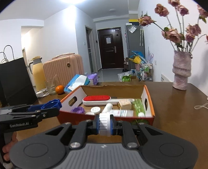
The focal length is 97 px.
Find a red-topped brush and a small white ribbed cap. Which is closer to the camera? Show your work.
Red-topped brush: pixel (96, 99), depth ≈ 42.8 cm
Small white ribbed cap: pixel (104, 124), depth ≈ 11.5 cm
Comparison: 11.5 < 42.8
Closer to the camera: small white ribbed cap
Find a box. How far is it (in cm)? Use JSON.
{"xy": [148, 93], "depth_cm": 33.5}
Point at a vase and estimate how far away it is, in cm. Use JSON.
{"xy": [181, 70], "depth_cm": 42.0}
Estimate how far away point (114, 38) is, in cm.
415.6
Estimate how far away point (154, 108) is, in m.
0.361
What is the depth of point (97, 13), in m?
3.059
